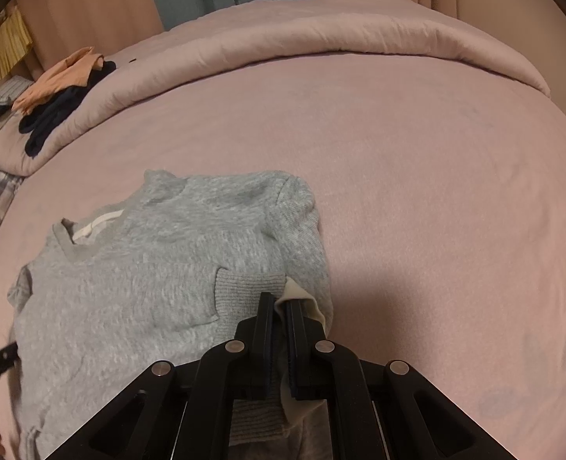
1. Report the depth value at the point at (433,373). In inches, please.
Approximately 3.5 inches
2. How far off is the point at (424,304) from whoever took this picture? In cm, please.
Approximately 11.0 centimeters
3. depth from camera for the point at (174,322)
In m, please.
Approximately 0.121 meters
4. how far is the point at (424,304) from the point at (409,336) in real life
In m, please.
Approximately 0.020 meters
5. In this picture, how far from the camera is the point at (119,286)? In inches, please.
Approximately 5.3 inches
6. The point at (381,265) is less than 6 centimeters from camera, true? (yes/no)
No
